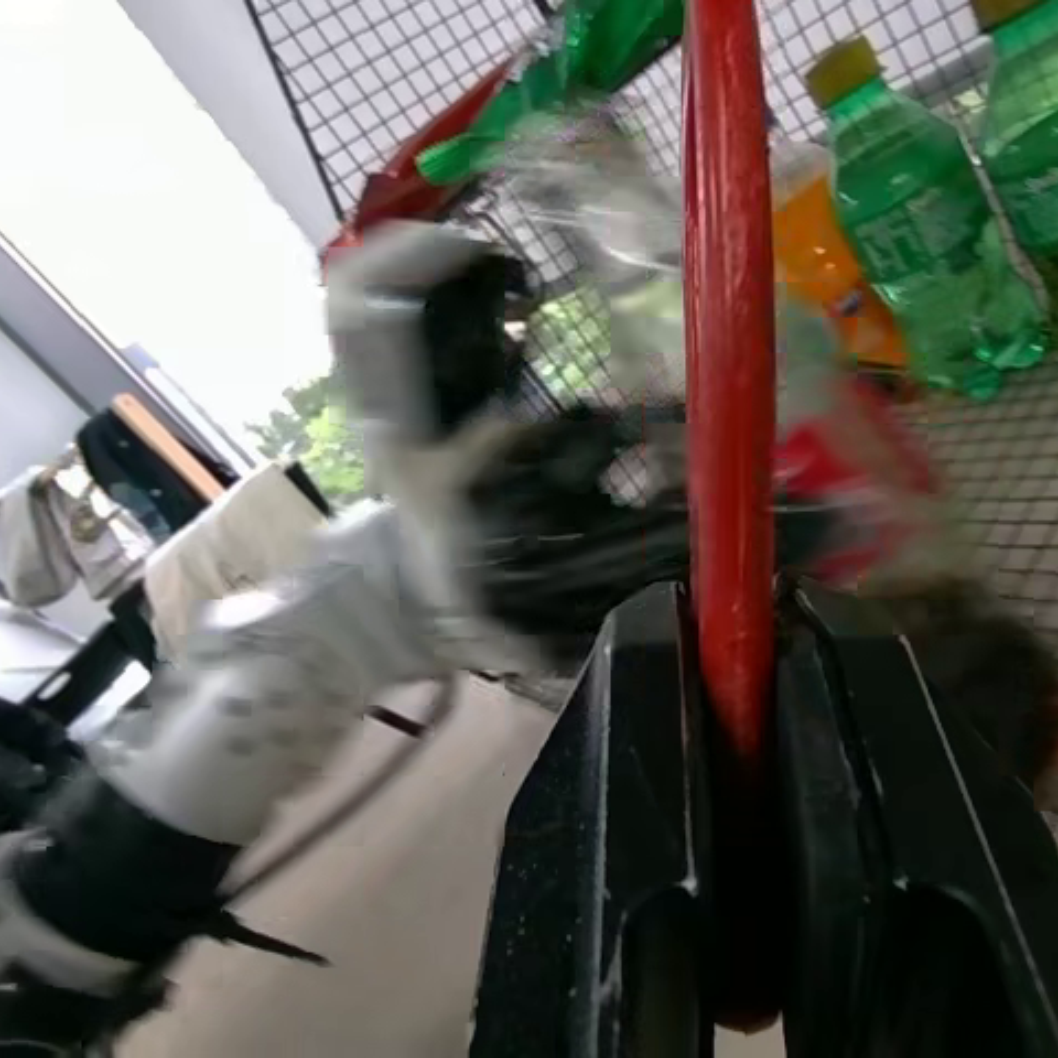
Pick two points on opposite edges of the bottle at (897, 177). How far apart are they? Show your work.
Physical size ≈ 15.8 cm
Edges: (833, 46), (999, 384)
Size in the image = √((999 - 833)² + (384 - 46)²) = 377 px
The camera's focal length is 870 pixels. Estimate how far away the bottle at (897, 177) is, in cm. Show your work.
Distance from the camera = focal length · physical size / size in the image = 870 · 15.8 / 377 = 36.5 cm
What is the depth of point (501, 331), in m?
0.233
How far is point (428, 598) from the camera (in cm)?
23.7
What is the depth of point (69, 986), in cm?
26.4
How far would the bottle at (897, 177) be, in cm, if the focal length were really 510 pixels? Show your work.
Distance from the camera = focal length · physical size / size in the image = 510 · 15.8 / 377 = 21.4 cm
